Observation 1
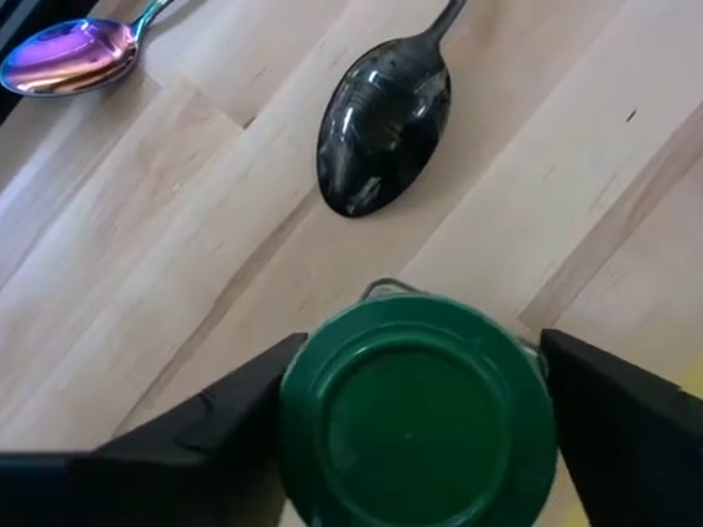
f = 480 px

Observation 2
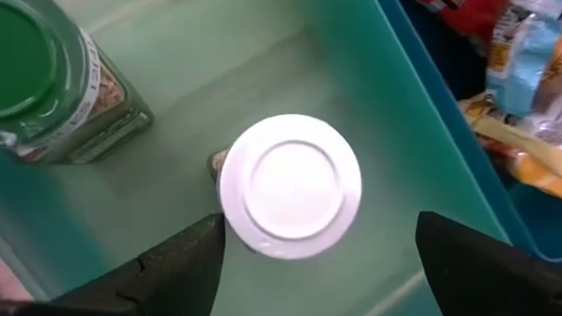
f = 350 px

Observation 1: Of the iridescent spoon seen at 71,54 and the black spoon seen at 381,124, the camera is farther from the iridescent spoon.
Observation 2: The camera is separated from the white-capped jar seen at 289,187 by eleven centimetres.
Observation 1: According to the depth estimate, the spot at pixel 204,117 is twenty centimetres from the camera.
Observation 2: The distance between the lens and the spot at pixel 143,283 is six centimetres.
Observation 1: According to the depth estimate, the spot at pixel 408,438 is seven centimetres from the camera.
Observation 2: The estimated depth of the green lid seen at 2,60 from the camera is nine centimetres.
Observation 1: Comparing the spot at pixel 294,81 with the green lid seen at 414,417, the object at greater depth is the spot at pixel 294,81.
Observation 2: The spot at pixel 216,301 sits twenty-one centimetres from the camera.
